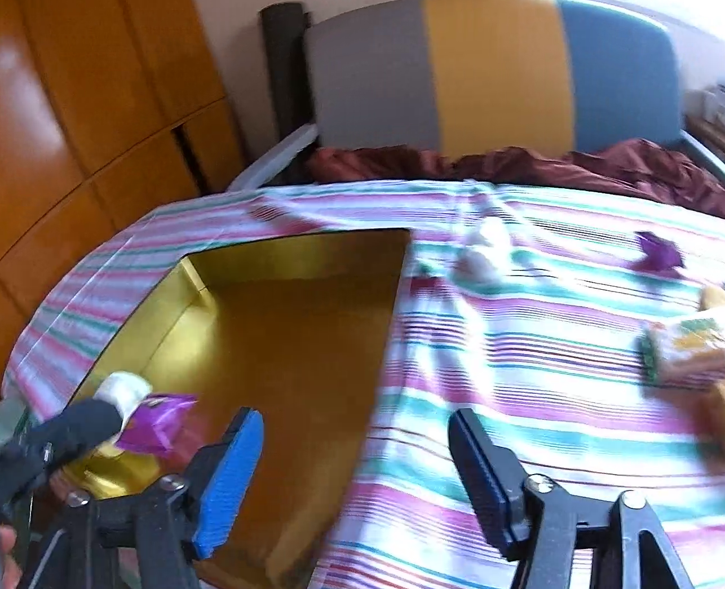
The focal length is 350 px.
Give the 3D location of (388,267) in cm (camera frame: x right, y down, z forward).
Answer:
(2.3, -2.4, 31.1)

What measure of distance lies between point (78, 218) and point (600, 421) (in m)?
1.120

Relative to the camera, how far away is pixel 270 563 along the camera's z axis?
15.4 centimetres

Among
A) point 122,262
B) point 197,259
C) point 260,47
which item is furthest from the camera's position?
point 260,47

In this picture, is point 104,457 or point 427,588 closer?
point 427,588

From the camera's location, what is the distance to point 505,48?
0.684 m

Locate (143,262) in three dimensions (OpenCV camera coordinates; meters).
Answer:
(-0.383, -0.063, 0.521)

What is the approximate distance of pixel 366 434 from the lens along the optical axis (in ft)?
0.697

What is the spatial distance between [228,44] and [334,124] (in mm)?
707

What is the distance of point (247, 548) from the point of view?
0.163m

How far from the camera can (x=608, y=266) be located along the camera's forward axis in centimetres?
27.9

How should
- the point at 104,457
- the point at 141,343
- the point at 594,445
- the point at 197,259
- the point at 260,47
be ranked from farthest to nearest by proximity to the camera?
the point at 260,47 > the point at 197,259 > the point at 141,343 > the point at 104,457 > the point at 594,445

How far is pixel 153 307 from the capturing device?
0.328 meters

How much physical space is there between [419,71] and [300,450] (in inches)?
37.44

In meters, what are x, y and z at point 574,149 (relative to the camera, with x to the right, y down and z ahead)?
(0.576, -0.405, 0.756)

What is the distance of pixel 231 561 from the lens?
15.6 centimetres

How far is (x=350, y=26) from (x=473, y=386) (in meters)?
1.044

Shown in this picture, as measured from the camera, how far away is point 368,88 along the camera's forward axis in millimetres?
876

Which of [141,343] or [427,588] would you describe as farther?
[141,343]

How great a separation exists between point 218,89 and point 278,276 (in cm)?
127.8

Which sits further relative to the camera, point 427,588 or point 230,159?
point 230,159

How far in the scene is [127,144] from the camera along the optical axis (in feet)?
2.724

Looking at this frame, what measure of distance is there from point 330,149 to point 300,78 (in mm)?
611
